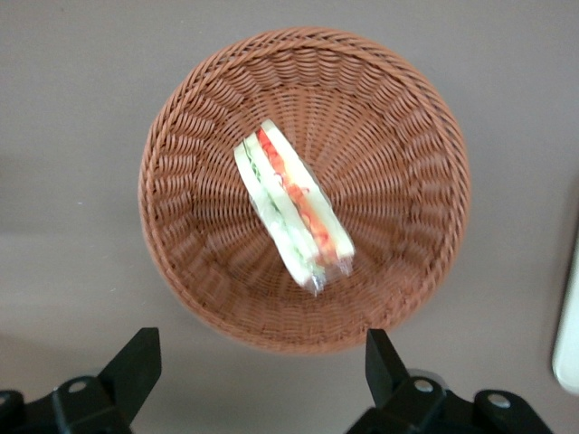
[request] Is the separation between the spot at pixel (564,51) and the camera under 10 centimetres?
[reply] no
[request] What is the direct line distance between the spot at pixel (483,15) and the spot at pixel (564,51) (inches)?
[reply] Roughly 3.4 inches.
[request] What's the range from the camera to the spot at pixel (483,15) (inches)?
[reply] Depth: 12.8 inches.
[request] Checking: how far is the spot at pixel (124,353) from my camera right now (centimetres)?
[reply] It's roughly 12.4 centimetres from the lens.
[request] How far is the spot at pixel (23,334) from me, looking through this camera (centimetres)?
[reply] It's about 39.4 centimetres away.
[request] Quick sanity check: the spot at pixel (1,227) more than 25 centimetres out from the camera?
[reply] yes
